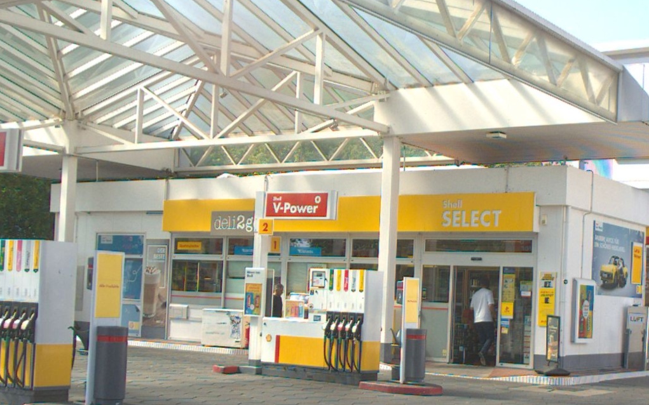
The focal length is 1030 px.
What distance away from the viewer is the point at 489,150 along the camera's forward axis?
24571 mm

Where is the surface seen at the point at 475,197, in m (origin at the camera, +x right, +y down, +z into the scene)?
(3.32, -0.12, 22.50)

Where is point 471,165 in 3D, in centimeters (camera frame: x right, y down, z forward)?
(400, -95, 2782)

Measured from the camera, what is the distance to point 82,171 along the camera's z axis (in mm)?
33678

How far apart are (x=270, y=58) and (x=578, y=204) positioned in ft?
24.3

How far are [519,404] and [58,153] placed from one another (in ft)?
59.5

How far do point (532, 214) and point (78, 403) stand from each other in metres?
12.1

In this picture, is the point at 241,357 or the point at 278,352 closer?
the point at 278,352

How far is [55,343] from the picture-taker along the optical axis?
12.6 meters

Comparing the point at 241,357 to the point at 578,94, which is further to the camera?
the point at 241,357

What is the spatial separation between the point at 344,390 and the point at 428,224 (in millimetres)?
7103

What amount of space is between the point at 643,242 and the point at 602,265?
2.78 meters

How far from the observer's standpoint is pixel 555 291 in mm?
21391

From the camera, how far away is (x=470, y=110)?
857 inches

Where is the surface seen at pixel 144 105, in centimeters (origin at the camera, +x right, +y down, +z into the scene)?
(-484, -250, 2853)

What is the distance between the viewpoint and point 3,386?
42.0 feet

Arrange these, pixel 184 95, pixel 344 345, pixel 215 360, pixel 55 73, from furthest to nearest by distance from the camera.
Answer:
pixel 184 95 > pixel 55 73 > pixel 215 360 > pixel 344 345

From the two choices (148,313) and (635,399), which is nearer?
(635,399)

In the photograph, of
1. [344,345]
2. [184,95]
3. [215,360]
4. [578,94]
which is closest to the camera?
[344,345]

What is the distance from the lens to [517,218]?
2177cm

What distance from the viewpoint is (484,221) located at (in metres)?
22.3

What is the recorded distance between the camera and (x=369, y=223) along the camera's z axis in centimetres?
2414

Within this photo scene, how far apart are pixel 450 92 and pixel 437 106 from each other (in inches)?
16.7
